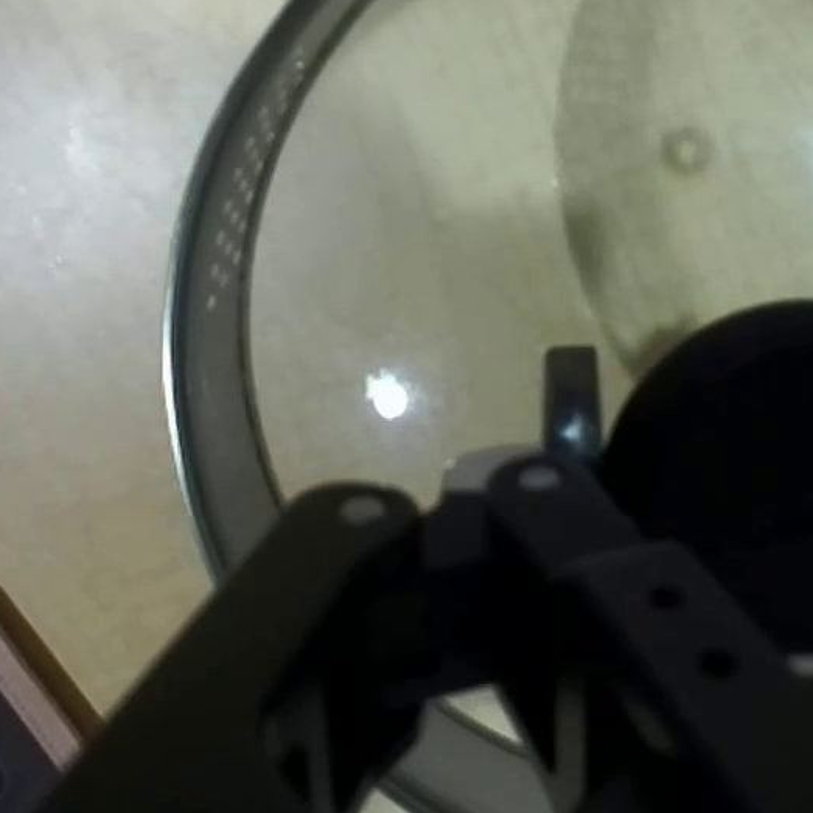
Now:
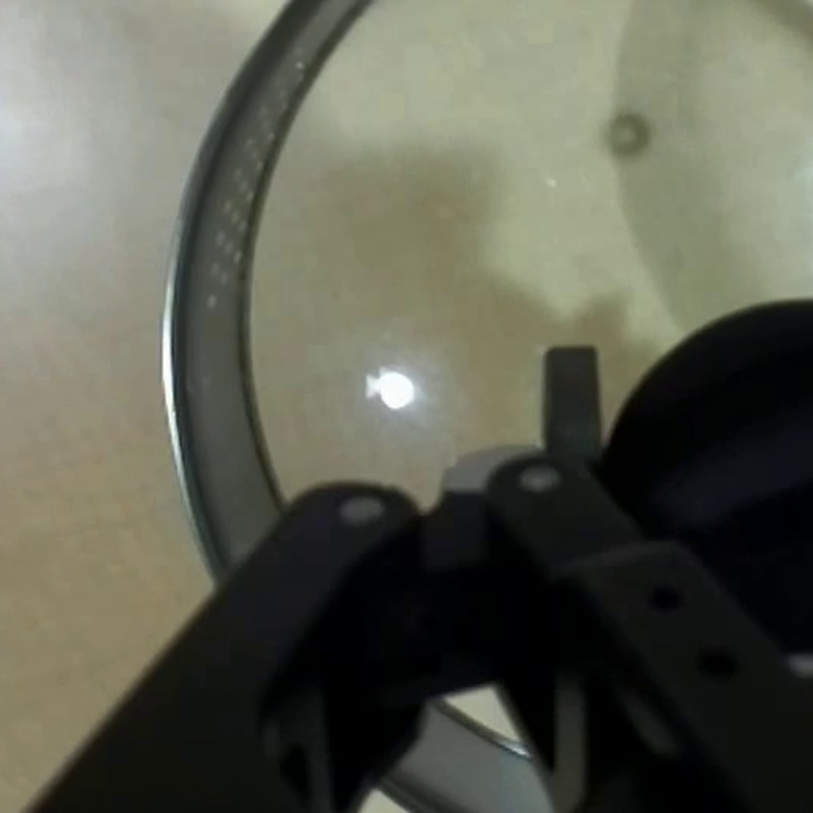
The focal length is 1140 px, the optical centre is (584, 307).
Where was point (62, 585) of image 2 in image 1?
hidden
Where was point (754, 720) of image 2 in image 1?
on the gripper
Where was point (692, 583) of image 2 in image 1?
on the gripper
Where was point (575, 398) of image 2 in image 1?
on the gripper
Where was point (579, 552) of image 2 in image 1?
on the gripper
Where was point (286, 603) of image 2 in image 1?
on the gripper
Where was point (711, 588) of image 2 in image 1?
on the gripper
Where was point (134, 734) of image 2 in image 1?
on the gripper
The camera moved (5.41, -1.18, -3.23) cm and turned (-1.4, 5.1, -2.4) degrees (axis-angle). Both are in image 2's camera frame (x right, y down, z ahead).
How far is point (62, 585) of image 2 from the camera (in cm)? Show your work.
In image 1: hidden, so can't triangulate
Depth: about 37.1 cm
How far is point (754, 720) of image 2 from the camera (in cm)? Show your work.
In image 1: it moves with the camera, so can't triangulate
Depth: about 8.1 cm
